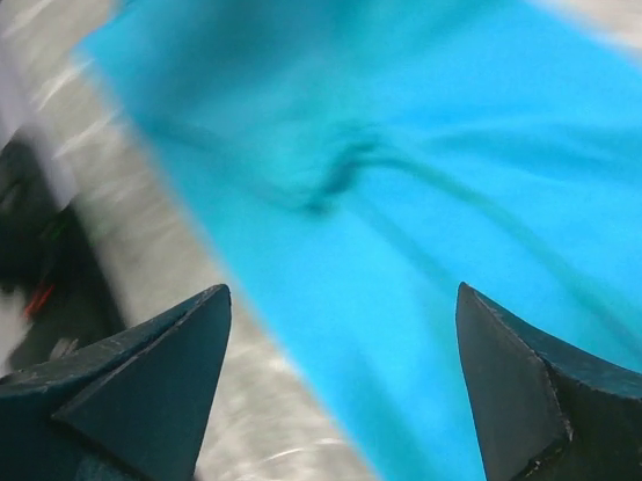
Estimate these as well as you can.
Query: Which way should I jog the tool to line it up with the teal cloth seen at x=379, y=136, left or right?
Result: Right
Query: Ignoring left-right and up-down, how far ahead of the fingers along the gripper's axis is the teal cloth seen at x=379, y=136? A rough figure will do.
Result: 5in
